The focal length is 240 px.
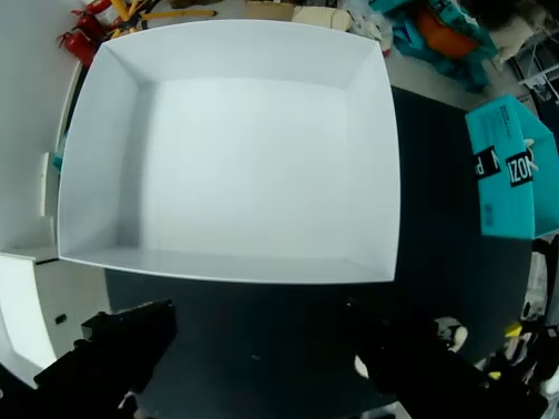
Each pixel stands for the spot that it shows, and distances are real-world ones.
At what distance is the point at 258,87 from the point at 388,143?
0.759 ft

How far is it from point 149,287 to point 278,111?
1.157ft

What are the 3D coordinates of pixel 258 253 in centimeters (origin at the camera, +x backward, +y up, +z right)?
(-34.2, -6.5, -3.0)

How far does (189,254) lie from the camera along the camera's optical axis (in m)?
0.311

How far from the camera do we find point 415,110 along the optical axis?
0.384 metres

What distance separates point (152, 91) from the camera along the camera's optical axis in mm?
332

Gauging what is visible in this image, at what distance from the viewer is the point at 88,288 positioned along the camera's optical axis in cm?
56.5

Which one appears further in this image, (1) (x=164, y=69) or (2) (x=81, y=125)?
(1) (x=164, y=69)

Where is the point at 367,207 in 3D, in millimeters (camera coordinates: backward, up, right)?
(-288, 3, 114)

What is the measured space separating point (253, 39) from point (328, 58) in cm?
10.9

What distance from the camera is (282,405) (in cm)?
33.4

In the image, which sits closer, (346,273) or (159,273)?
(159,273)

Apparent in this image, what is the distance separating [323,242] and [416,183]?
210 millimetres

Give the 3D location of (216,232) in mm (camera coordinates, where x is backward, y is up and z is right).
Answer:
(-336, -33, -92)

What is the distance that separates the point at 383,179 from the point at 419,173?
19.4 centimetres

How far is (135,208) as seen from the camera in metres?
0.323

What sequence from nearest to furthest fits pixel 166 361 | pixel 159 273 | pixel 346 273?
1. pixel 159 273
2. pixel 346 273
3. pixel 166 361

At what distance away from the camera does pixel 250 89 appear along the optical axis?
0.349 meters

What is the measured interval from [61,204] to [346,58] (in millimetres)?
412

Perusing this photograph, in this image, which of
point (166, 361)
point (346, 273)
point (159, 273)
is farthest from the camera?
point (166, 361)

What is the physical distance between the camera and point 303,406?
0.338m

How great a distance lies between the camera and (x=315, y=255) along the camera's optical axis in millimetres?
351

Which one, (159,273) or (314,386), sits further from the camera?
(314,386)
